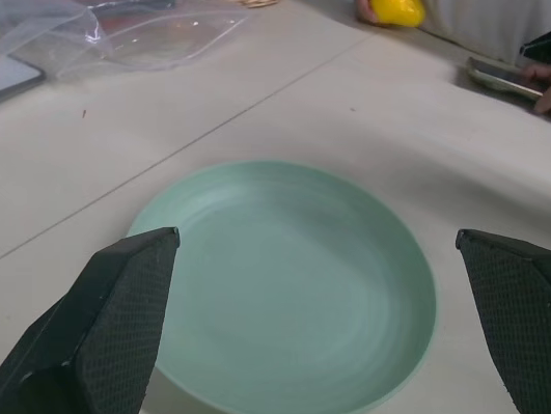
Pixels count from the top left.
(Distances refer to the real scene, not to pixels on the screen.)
Q: How much is the distance from the spot at pixel (282, 102) to the spot at pixel (185, 157)?
A: approx. 5.6 in
Q: I'd like the distance from the camera to the spot at pixel (51, 32).
A: approx. 15.0 in
Q: Measure the straight-line distance from the spot at pixel (429, 136) to the spot at pixel (162, 246).
A: approx. 15.7 in
Q: Does the spot at pixel (57, 181) appear deeper in the image than the spot at pixel (293, 141)?
A: no
Q: Which is closest to the camera between the spot at pixel (429, 136) and the spot at pixel (185, 157)?
A: the spot at pixel (185, 157)
Q: Farther one, the spot at pixel (282, 102) or the spot at pixel (162, 246)?
A: the spot at pixel (282, 102)
